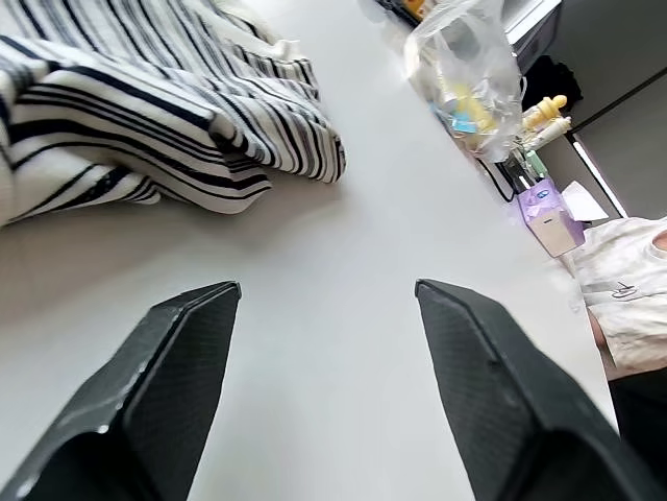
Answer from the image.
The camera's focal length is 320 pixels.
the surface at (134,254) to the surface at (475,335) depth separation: 3.9 cm
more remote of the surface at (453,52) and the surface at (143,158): the surface at (453,52)
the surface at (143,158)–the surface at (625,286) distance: 108.0 cm
